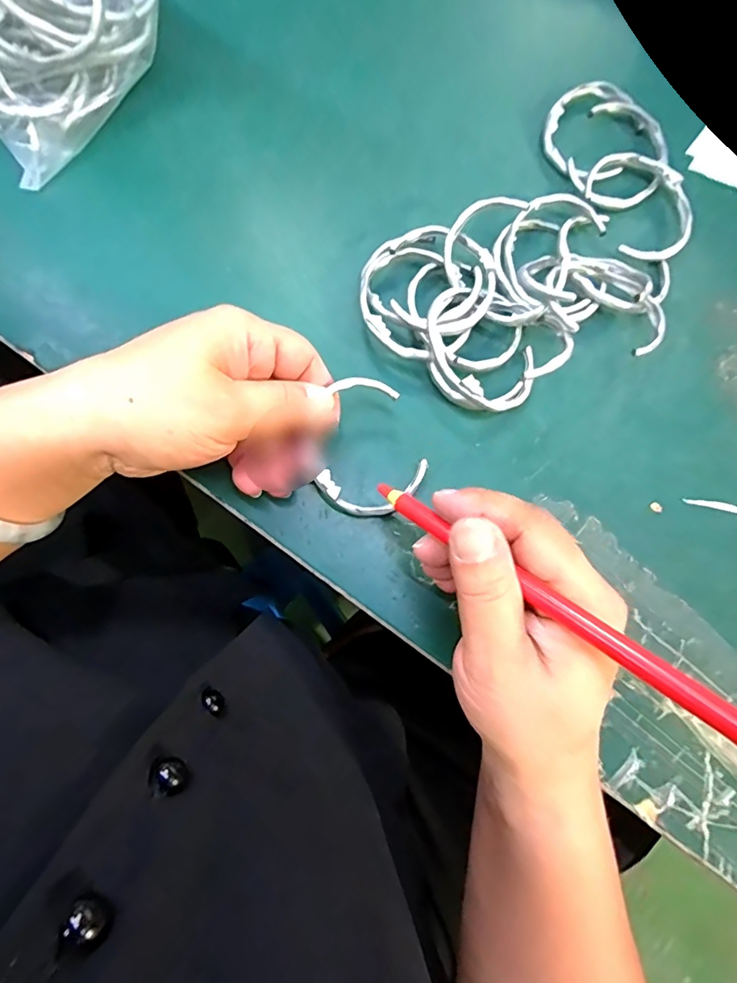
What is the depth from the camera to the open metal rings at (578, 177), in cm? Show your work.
Opposite edges: (558, 98), (652, 193)
Actual size across the line of sight ~ 7.9 cm
Size in pixels = sqrt((652 - 558)**2 + (193 - 98)**2) = 134 px
Focal length ~ 500 px
Distance = focal length * actual size / size in pixels = 500 * 7.9 / 134 = 29.5 cm
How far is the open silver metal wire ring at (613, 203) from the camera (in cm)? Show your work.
Opposite edges: (639, 154), (639, 260)
Actual size across the line of sight ~ 6.1 cm
Size in pixels = 260 - 154 = 106 px
Distance = focal length * actual size / size in pixels = 500 * 6.1 / 106 = 28.8 cm
